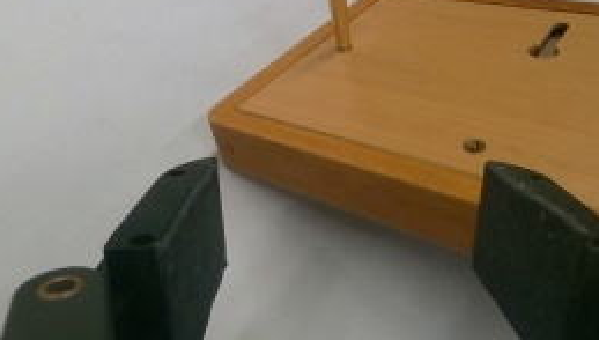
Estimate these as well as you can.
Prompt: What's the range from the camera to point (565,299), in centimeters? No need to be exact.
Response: Around 7 cm

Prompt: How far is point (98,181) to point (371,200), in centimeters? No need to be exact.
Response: Around 9 cm

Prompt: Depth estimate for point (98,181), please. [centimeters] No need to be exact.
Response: Around 17 cm

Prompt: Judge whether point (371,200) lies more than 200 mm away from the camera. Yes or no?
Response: No

